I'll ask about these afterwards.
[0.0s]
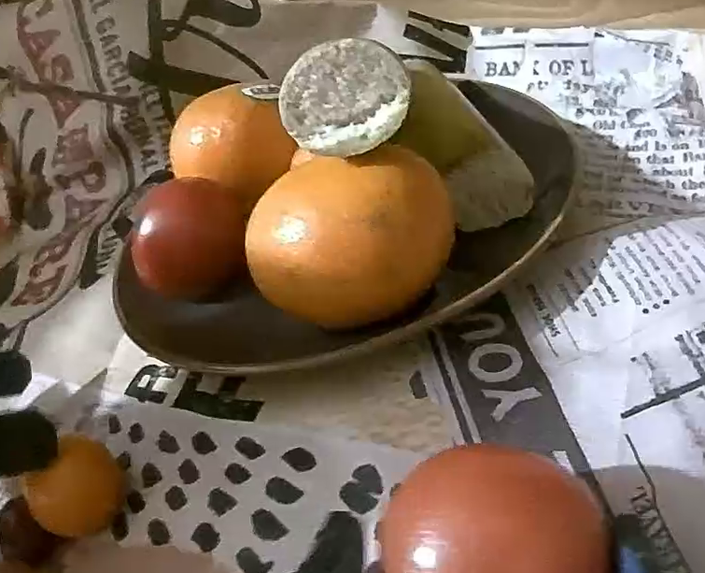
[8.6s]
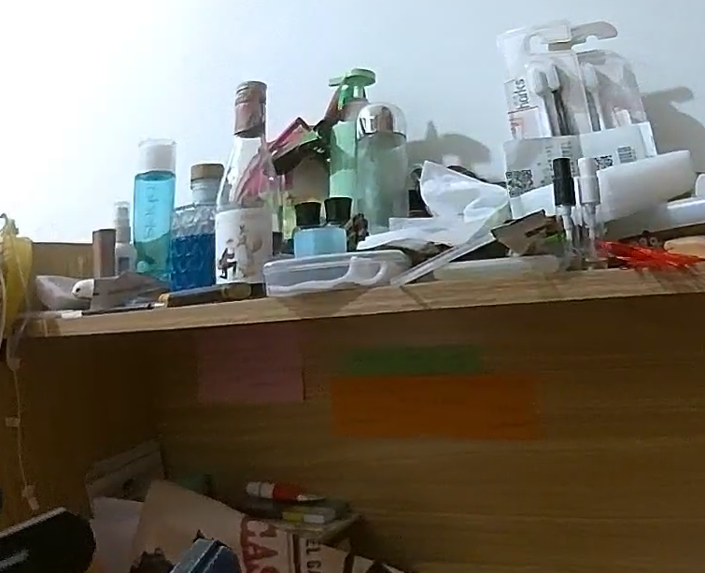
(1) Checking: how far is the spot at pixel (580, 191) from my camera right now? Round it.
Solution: 0.29 m
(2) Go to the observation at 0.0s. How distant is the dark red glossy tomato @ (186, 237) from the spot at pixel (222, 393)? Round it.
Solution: 0.06 m
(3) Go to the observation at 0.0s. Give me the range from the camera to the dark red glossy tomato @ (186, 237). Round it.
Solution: 0.20 m
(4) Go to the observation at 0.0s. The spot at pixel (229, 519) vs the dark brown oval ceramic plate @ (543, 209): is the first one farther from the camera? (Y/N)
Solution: N
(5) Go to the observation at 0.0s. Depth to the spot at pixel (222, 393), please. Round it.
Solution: 0.19 m
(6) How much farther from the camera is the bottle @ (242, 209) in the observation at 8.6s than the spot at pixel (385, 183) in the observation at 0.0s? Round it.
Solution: 0.26 m
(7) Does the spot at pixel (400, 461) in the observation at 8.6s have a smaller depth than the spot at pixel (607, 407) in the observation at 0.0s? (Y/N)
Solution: N
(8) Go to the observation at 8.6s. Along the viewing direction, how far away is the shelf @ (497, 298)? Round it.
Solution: 0.30 m
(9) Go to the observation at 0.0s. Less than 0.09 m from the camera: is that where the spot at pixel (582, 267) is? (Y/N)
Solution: N
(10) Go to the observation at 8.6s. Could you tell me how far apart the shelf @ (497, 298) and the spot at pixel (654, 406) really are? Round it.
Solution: 0.26 m
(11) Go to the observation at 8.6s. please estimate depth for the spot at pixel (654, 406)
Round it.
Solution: 0.45 m
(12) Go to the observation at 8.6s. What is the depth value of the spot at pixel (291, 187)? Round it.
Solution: 0.56 m
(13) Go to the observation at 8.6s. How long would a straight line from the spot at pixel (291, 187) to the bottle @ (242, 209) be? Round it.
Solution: 0.15 m
